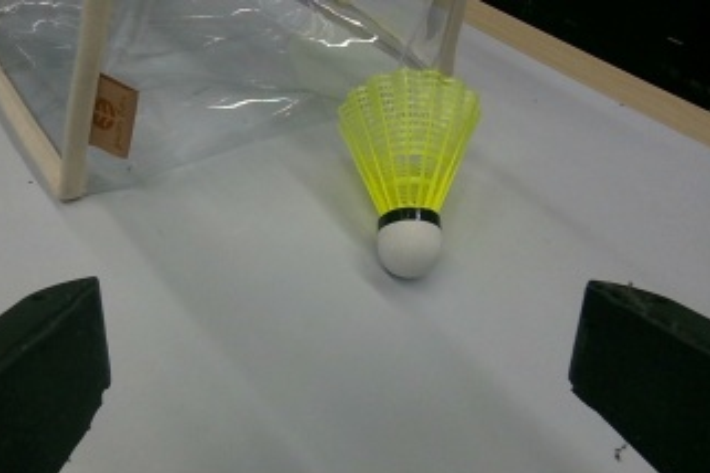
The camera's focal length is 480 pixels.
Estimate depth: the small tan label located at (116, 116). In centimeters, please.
It's roughly 19.9 centimeters from the lens.
